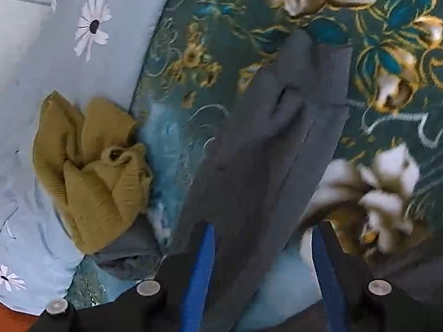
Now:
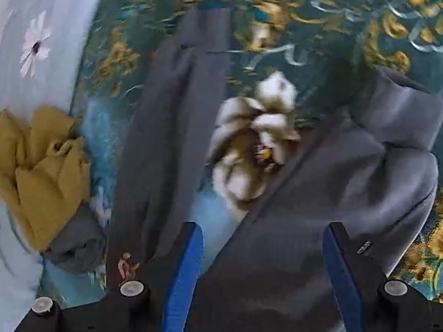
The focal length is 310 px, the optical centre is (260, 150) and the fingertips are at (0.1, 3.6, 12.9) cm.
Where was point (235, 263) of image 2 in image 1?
[310, 331]
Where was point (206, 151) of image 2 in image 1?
[301, 212]
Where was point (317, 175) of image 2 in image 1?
[427, 282]
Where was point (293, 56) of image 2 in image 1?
[424, 132]
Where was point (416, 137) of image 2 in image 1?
out of view
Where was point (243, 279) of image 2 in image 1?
out of view
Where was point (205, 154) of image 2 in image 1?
[299, 215]
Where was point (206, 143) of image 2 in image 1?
[302, 203]
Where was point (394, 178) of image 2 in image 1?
out of view
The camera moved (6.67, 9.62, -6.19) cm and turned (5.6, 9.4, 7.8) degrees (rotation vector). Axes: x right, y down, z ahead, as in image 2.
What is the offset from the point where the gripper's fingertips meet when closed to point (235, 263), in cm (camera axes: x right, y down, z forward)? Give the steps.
In image 1: (310, 331)
Lens distortion: too large to triangulate
Estimated depth ≈ 36.3 cm
Right of the camera ≈ -3.2 cm
Down from the camera ≈ 13.9 cm
Offset = (right, down, depth) − fingertips = (-3.2, 13.9, 36.3) − (0.1, 3.6, 12.9) = (-3.3, 10.3, 23.4) cm
Between the fingers? no
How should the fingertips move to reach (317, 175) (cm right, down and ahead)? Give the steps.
In image 1: (427, 282)
Lens distortion: too large to triangulate
Estimated depth ≈ 29.6 cm
Right of the camera = (x − centre x) × depth / focal length = (317 − 260) × 29.6 / 310 = 5.4 cm
Down from the camera = (y − centre y) × depth / focal length = (175 − 150) × 29.6 / 310 = 2.4 cm
Offset = (right, down, depth) − fingertips = (5.4, 2.4, 29.6) − (0.1, 3.6, 12.9) = (5.3, -1.2, 16.7) cm
Between the fingers? no
